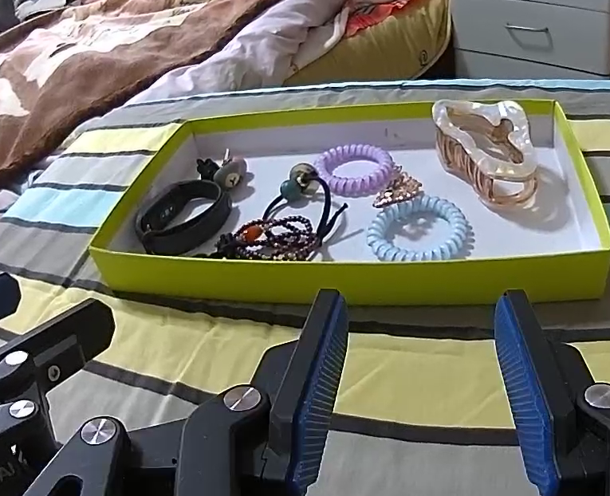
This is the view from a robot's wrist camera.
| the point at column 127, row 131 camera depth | 463 mm |
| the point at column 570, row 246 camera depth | 232 mm |
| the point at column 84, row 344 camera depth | 154 mm |
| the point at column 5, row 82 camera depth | 925 mm |
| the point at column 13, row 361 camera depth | 121 mm |
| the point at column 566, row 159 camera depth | 264 mm |
